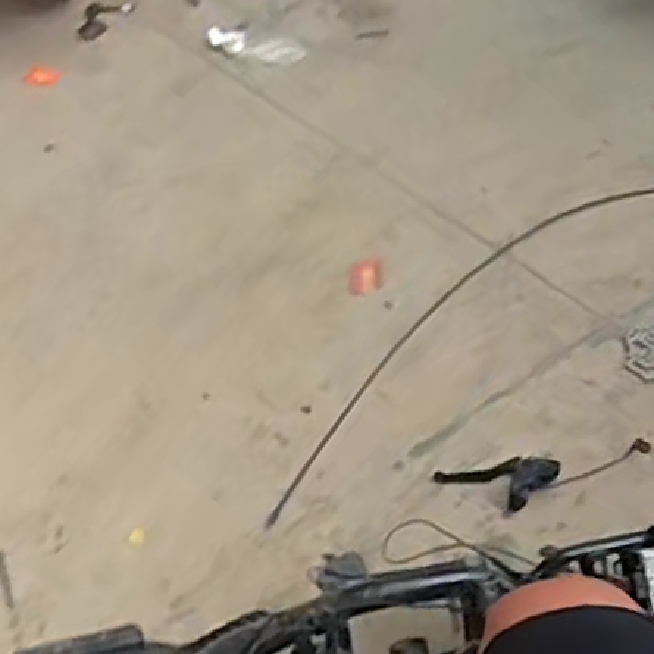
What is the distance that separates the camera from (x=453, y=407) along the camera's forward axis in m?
1.363

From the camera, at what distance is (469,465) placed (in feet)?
4.214

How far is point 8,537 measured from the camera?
4.264 feet

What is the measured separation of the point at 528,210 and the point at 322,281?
38.1 cm

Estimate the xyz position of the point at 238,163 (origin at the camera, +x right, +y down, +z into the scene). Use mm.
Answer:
(-144, -273, 1689)

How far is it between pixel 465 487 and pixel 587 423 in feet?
0.663

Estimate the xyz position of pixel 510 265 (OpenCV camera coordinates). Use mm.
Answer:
(299, -100, 1535)

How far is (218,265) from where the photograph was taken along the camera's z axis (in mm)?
1613

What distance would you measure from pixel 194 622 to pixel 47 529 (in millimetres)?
246

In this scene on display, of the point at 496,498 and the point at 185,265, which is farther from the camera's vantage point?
the point at 185,265

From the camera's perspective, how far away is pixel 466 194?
1652 mm

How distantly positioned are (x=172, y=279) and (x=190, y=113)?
1.134 ft

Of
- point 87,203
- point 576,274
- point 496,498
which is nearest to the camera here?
point 496,498

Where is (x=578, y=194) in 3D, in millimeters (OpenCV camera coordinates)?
(436, -229, 1634)

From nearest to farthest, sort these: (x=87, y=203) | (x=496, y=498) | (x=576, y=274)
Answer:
(x=496, y=498) → (x=576, y=274) → (x=87, y=203)

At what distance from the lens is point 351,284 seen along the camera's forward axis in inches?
60.73

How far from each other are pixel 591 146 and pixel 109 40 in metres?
1.004

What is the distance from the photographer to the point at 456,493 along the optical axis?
1.254 m

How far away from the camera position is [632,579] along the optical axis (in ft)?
3.126

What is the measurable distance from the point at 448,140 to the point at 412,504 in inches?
28.87

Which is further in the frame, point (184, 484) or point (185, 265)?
point (185, 265)

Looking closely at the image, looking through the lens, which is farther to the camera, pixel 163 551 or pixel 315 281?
pixel 315 281

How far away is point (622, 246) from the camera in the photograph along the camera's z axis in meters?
1.538
